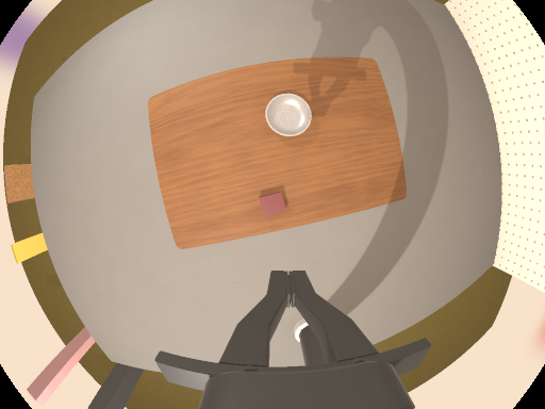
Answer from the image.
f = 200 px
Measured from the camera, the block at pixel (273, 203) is 34.5 cm away.
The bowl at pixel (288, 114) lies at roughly 33.5 cm from the camera.
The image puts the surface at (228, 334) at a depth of 41.1 cm.
